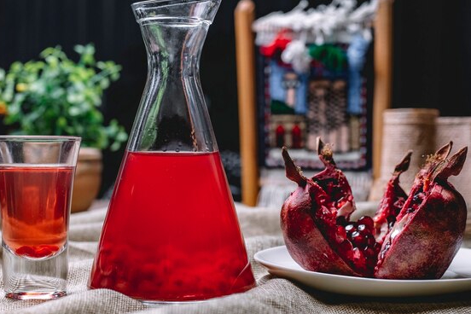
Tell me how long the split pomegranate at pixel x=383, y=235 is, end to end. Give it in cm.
11.8
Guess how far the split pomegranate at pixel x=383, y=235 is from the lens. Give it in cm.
69.3
